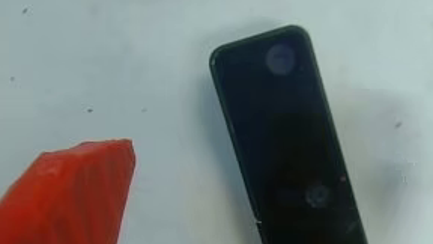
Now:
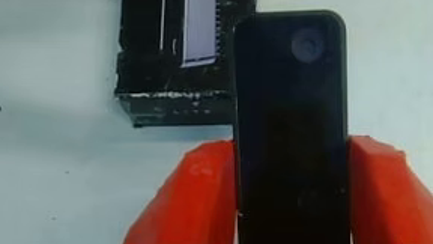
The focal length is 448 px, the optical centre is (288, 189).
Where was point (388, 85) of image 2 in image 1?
out of view
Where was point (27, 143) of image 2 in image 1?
out of view
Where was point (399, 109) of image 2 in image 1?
out of view
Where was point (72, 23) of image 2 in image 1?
out of view
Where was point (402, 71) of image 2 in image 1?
out of view
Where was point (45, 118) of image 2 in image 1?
out of view
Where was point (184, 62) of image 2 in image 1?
out of view
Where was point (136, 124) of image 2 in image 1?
out of view
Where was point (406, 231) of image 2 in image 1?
on the gripper
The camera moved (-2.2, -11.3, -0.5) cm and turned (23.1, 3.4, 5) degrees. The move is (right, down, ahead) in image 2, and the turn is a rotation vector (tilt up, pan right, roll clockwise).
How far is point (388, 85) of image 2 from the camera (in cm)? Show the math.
Same point in image 1: out of view, so can't triangulate
Depth: about 19.5 cm
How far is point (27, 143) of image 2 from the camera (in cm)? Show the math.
Same point in image 1: out of view, so can't triangulate
Depth: about 18.1 cm
